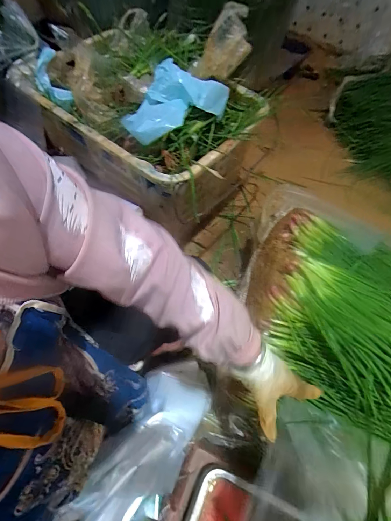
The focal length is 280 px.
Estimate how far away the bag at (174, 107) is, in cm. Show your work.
Opposite edges: (190, 74), (143, 145)
True size ≈ 21.1 cm
Size in pixels = √((190 - 143)² + (145 - 74)²) = 85 px
Distance = focal length · true size / size in pixels = 280 · 21.1 / 85 = 69.5 cm
